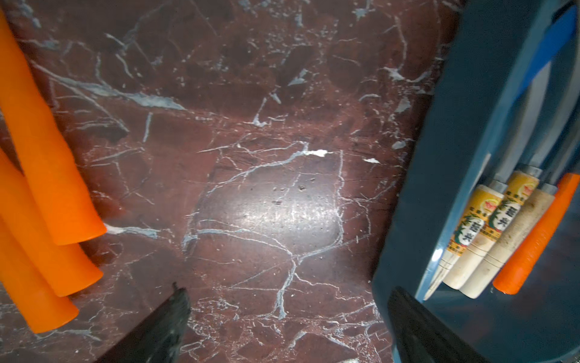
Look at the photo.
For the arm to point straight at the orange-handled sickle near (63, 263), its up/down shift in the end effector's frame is 1.4 inches down.
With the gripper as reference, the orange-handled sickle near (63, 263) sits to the left.
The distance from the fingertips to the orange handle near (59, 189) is 6.6 inches.
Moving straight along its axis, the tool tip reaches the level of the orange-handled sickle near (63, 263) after 2.0 inches.
